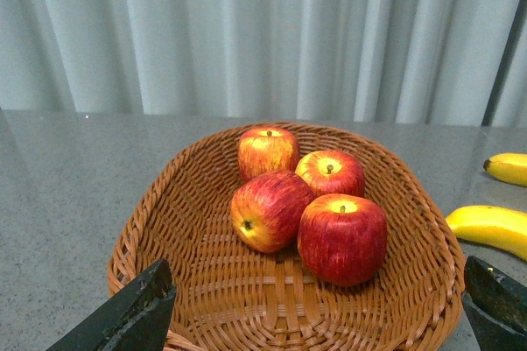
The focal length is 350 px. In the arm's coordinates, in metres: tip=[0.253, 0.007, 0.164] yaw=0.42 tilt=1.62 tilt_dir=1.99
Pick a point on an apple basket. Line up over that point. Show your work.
Apple basket: at (141, 228)
Going straight down, the gripper lands: below the image
Error right in the image ≈ -0.108 m
Error up in the image ≈ 0.134 m
Image right, in the arm's axes = (cos(yaw), sin(yaw)) = (cos(0.42), sin(0.42)) = (0.913, 0.408)
Image up, in the arm's axes = (-sin(yaw), cos(yaw)) = (-0.408, 0.913)
Move = error right · image right + error up · image up = -0.108 · (0.913, 0.408) + 0.134 · (-0.408, 0.913) = (-0.153, 0.078) m
Target = tip + move = (0.253, 0.007) + (-0.153, 0.078) = (0.100, 0.085) m
Distance to move = √((-0.153)² + 0.078²) = 0.172 m
Lined up already (within 0.02 m)? 0.172 ≥ 0.02, so no
